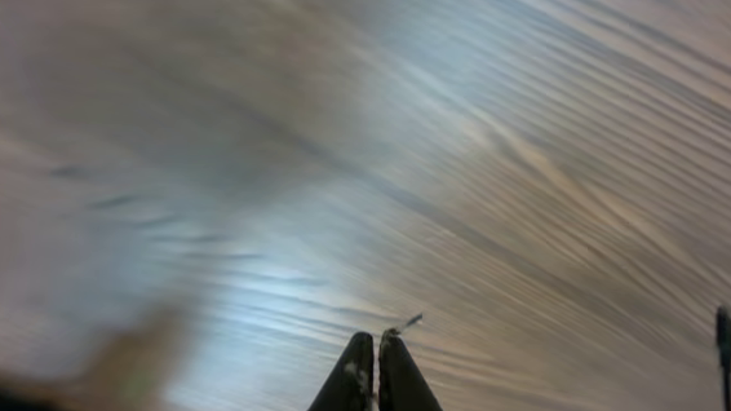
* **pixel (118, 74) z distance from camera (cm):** 25.5
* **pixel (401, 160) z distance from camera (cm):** 28.4
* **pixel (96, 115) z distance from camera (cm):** 26.3
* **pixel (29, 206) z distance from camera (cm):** 28.3
